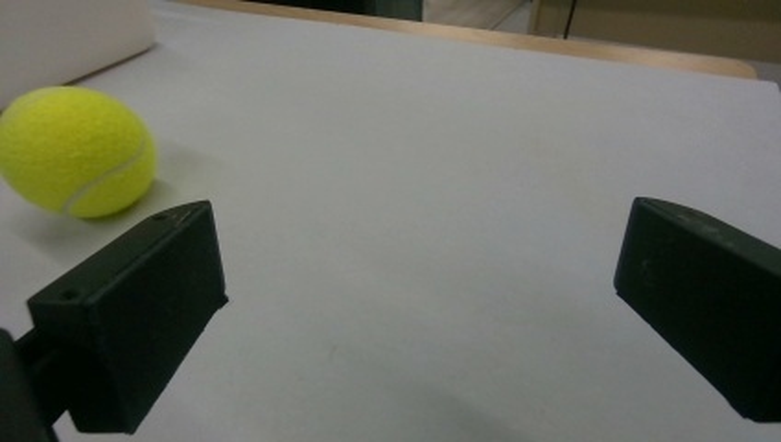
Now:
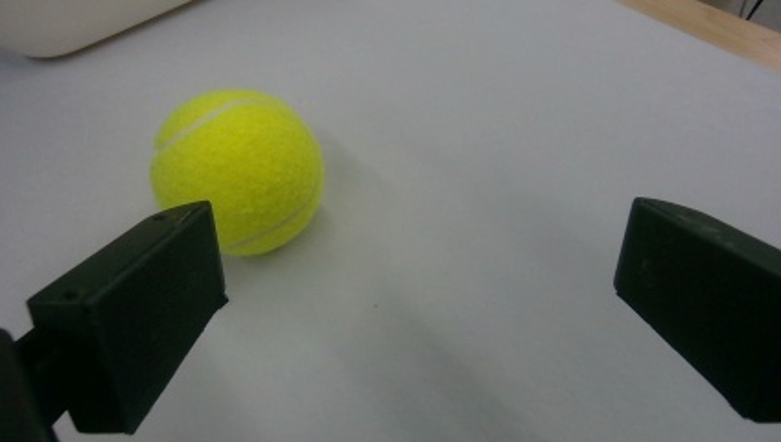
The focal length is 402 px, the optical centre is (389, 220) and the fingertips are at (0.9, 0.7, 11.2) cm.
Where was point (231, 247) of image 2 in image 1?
[64, 209]
